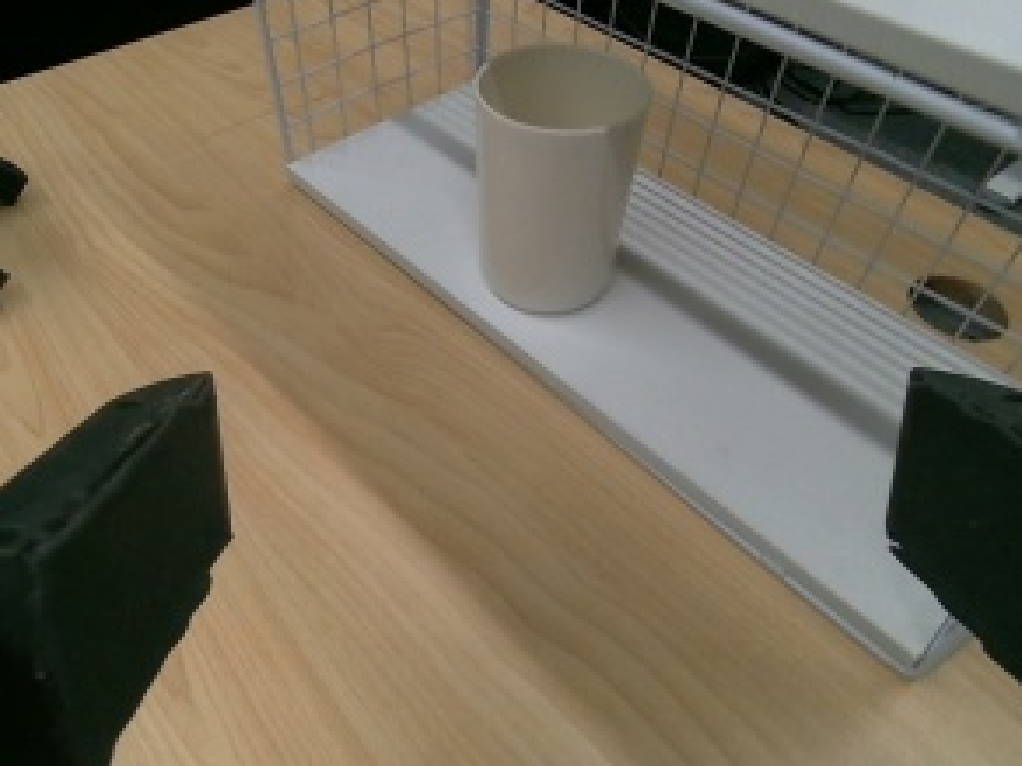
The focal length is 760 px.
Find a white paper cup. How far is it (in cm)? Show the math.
Position in the image: (558, 92)
Endpoints: (563, 47), (563, 309)
Size in pixels = 309 − 47 = 262 px
Actual size ≈ 11.6 cm
Depth = focal length × actual size / size in pixels = 760 × 11.6 / 262 = 33.6 cm
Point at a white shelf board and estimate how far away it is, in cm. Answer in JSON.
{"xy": [733, 365], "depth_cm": 34.3}
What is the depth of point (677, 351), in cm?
34.8
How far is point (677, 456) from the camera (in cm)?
31.0
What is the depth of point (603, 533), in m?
0.303
